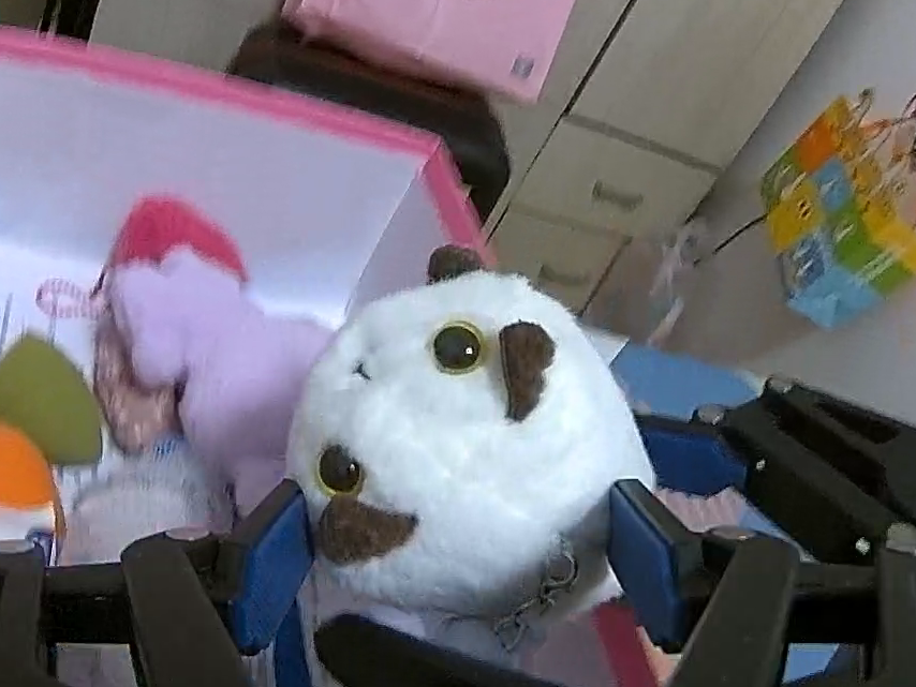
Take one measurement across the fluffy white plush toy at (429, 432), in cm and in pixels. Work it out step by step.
Real span ≈ 6.0 cm
Opposite edges: (304, 391), (607, 491)
Span in the image = √((607 - 304)² + (491 - 391)²) = 319 px
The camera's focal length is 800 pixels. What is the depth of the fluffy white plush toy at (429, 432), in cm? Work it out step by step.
Depth = focal length · real span / span in the image = 800 · 6.0 / 319 = 15.0 cm
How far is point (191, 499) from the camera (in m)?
0.225
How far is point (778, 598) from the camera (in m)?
0.083
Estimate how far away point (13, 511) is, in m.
0.203
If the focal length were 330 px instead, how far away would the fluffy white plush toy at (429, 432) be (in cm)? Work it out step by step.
Depth = focal length · real span / span in the image = 330 · 6.0 / 319 = 6.2 cm
